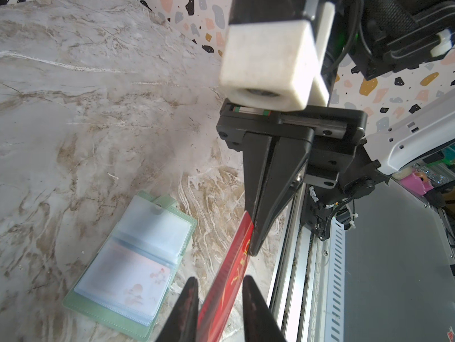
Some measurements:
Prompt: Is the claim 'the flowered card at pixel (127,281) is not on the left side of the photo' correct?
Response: no

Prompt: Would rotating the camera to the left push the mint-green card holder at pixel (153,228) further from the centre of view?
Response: no

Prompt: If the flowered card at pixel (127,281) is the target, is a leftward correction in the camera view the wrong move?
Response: no

